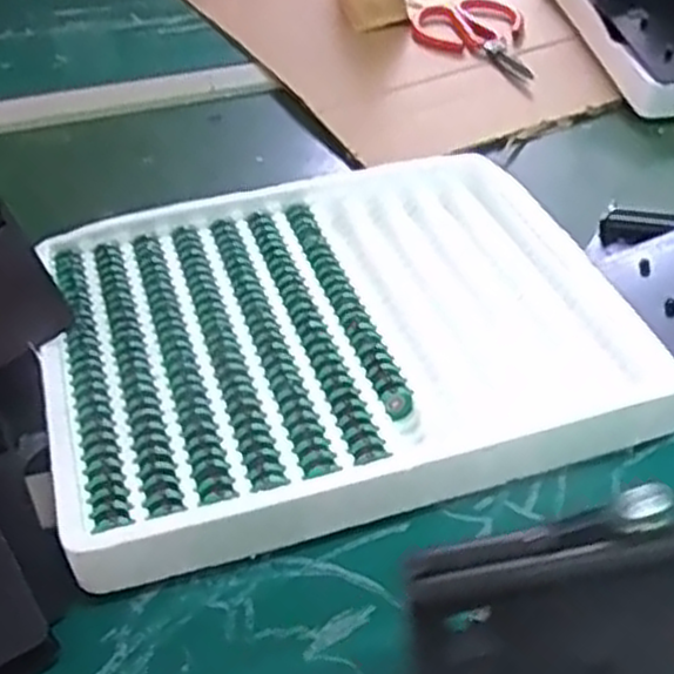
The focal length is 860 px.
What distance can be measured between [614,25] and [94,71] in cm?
47.9

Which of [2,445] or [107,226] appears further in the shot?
[107,226]

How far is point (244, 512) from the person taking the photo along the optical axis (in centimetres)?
38.1

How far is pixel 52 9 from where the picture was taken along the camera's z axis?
3.198 feet

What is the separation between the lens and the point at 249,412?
449 mm

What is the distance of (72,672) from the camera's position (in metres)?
0.370

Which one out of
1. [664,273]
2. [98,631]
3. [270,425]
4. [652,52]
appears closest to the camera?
[98,631]

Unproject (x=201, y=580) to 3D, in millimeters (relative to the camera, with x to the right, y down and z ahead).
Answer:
(-65, 118, 402)

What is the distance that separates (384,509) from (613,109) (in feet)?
1.573

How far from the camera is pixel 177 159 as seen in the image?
72.9 cm

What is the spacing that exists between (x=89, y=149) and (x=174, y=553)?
465 millimetres

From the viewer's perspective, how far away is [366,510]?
1.329 ft

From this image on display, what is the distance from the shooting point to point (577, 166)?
69.0 cm

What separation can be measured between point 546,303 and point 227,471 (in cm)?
22.8

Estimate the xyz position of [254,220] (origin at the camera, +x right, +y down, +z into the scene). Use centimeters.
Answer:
(-5.5, -7.4, 60.9)

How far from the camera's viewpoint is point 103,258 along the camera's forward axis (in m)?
0.582

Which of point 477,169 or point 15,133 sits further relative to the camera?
point 15,133

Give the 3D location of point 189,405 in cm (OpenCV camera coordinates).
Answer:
(-7.7, 3.9, 45.8)

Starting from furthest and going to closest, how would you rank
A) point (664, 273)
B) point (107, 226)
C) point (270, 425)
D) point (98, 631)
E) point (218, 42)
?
point (218, 42) → point (107, 226) → point (664, 273) → point (270, 425) → point (98, 631)

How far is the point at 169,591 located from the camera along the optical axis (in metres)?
0.398

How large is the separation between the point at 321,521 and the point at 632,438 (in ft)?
0.543

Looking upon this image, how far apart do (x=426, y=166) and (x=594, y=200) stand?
130 millimetres

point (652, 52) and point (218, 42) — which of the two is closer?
point (652, 52)
